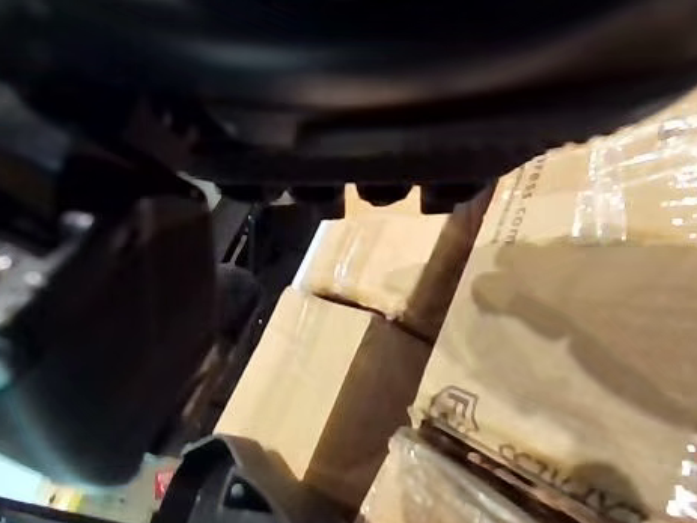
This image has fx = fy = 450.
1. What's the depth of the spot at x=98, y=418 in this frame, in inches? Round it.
Depth: 2 in.
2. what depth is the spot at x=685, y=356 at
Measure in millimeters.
Depth: 120 mm.
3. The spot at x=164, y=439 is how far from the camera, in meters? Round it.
It's 0.07 m away.
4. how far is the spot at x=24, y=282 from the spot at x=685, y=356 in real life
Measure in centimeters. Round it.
That's roughly 14 cm.
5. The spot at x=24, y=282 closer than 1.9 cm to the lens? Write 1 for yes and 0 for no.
0
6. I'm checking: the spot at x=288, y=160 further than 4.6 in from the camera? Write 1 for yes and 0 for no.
0
